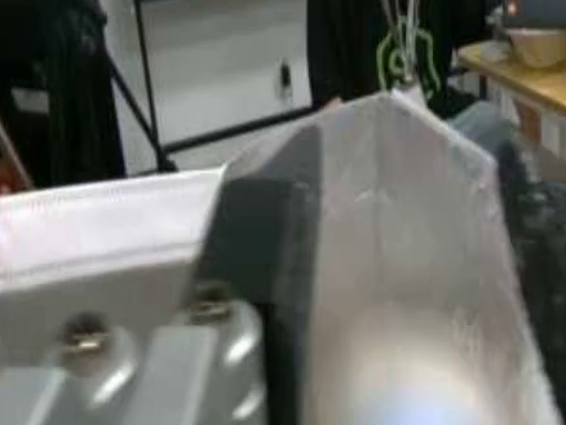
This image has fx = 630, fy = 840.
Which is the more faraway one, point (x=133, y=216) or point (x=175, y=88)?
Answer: point (x=175, y=88)
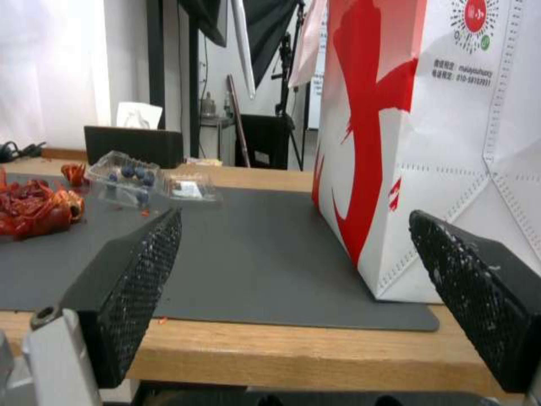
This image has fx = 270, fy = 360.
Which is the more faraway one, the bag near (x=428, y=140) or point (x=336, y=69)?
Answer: point (x=336, y=69)
